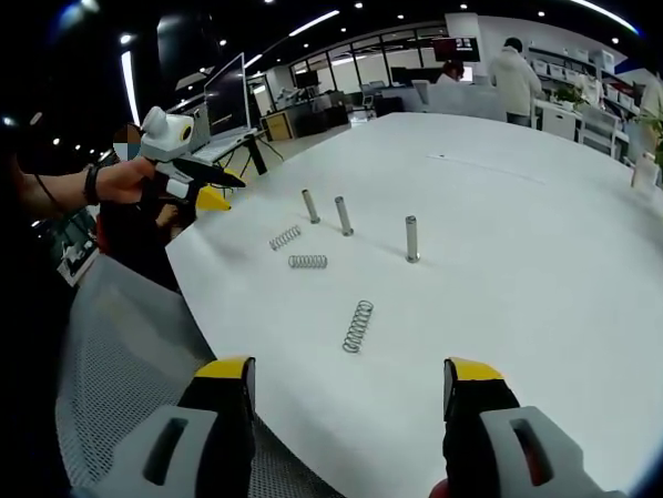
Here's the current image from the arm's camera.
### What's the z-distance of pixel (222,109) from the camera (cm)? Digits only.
61.1

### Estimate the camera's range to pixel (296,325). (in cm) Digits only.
24.2

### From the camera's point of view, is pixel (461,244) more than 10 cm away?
yes

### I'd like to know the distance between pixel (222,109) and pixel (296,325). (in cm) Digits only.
73.1

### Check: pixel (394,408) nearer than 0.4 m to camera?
yes

